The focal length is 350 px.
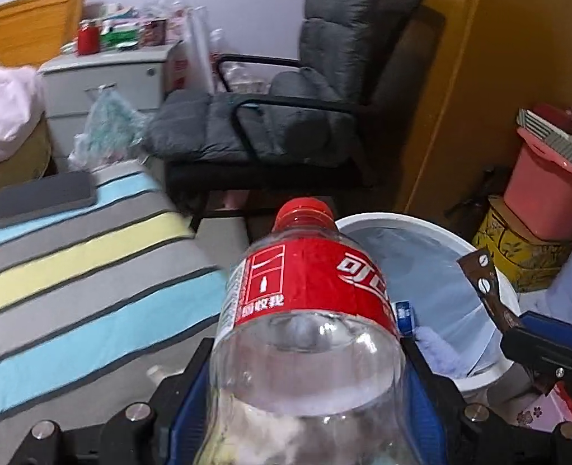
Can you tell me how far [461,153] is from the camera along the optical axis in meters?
0.69

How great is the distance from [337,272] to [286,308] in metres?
0.02

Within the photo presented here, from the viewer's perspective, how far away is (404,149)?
2.477ft

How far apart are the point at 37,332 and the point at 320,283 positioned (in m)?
0.25

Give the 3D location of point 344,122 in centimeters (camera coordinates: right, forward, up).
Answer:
(11.2, 64.6, 21.6)

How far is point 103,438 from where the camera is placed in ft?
0.20

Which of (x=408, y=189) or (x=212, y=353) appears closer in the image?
(x=212, y=353)

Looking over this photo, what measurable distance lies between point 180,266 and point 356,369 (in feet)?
0.79

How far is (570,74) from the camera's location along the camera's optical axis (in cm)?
55.7

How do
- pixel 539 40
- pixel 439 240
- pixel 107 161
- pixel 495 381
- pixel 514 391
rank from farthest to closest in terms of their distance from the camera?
pixel 107 161
pixel 514 391
pixel 539 40
pixel 439 240
pixel 495 381

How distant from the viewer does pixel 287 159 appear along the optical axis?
2.218 ft

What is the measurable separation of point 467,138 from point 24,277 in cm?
80.5

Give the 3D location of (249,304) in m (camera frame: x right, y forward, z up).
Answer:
(-0.011, 0.097, -0.020)

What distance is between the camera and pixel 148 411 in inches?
2.82

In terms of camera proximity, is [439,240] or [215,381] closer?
[215,381]

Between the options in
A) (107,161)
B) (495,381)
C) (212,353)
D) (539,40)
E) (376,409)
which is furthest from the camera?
(107,161)

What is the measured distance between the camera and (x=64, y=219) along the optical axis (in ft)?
1.07

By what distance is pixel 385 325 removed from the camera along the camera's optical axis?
92mm

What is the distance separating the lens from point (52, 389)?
18.4cm

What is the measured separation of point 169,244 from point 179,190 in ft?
1.22

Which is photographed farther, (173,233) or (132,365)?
(173,233)

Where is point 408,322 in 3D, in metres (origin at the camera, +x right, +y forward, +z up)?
(0.144, 0.379, -0.104)

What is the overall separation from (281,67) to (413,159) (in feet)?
2.29
